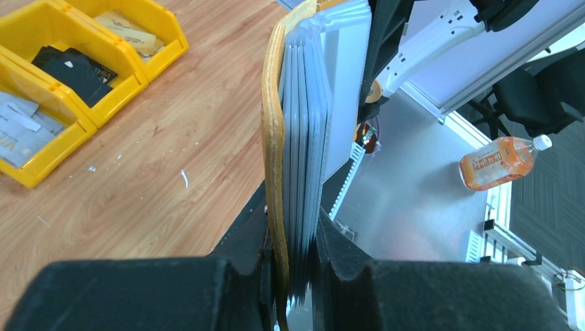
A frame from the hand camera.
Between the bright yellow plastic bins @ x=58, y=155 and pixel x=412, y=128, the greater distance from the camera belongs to pixel x=412, y=128.
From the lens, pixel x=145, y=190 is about 47.4 cm away.
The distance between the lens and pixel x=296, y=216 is 8.4 cm.
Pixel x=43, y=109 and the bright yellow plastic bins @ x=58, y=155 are 9.2 cm apart.
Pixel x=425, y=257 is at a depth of 64.7 cm.
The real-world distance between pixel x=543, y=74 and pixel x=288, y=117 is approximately 285.8 cm.
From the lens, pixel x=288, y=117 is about 6.7 cm away.
